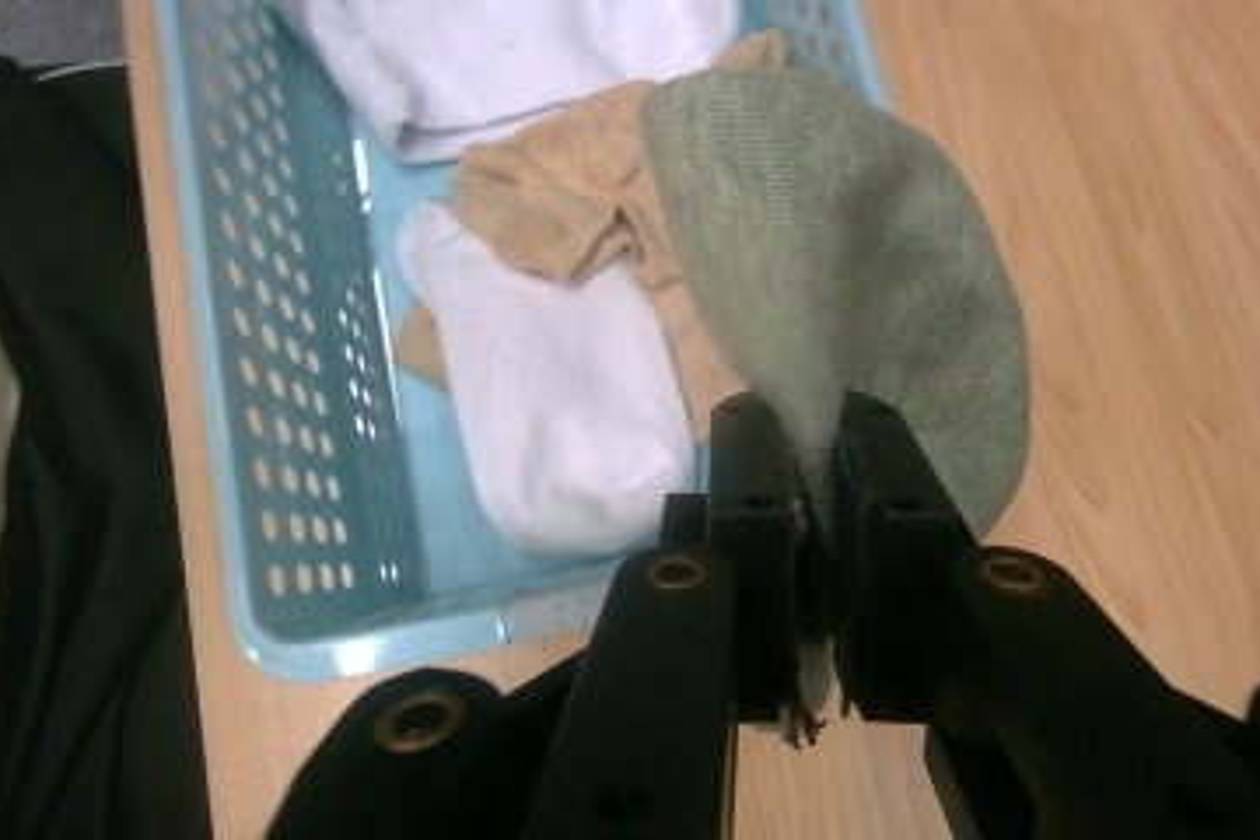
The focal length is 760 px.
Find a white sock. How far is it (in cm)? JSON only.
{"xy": [572, 421], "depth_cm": 26.8}
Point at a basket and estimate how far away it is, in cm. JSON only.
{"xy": [376, 582], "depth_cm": 26.4}
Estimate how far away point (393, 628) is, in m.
0.197
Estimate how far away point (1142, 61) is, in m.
0.365
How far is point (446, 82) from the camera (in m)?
0.299
